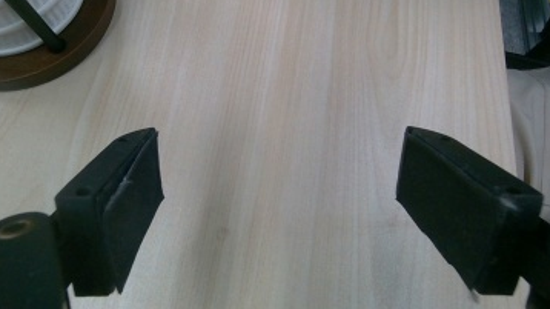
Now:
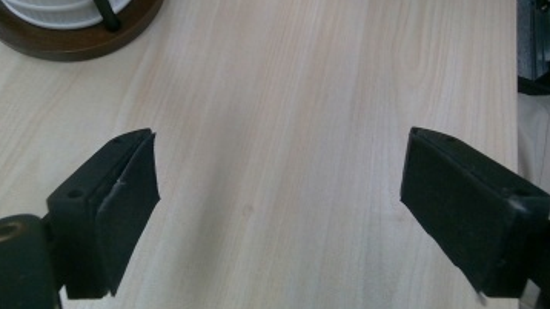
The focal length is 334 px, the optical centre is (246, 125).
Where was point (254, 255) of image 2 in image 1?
[232, 283]
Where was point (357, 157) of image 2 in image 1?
[338, 161]
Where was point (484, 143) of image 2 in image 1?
[476, 131]
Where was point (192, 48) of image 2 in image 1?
[149, 61]
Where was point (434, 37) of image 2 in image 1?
[411, 21]
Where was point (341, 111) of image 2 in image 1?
[317, 112]
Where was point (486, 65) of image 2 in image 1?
[470, 45]
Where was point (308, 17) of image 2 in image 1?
[272, 14]
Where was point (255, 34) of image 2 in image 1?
[217, 39]
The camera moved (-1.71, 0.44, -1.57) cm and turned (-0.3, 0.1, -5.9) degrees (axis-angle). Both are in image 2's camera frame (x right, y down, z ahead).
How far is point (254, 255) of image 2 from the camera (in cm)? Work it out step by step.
Match in image 1: (232, 283)
Lens distortion: small
Corrected for the turn = (232, 283) rotated by (0.3, -0.1, 5.9) degrees = (215, 279)
Disparity in x = 215 - 254 = -39 px
Pixels from centre = 215 - 246 = -31 px
Depth = (focal length * move right - pixels from centre * move ahead) / disparity = (334 * (-1.71) - (-31) * (-1.57)) / (-39) = (-571.14 - 48.67) / (-39) = -619.81 / (-39) = 15.9 cm
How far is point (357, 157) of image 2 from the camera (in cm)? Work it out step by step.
Match in image 1: (338, 161)
Lens distortion: small
Corrected for the turn = (338, 161) rotated by (0.3, -0.1, 5.9) degrees = (333, 168)
Disparity in x = 333 - 357 = -24 px
Pixels from centre = 333 - 246 = 87 px
Depth = (focal length * move right - pixels from centre * move ahead) / disparity = (334 * (-1.71) - 87 * (-1.57)) / (-24) = (-571.14 - (-136.59)) / (-24) = -434.55 / (-24) = 18.1 cm
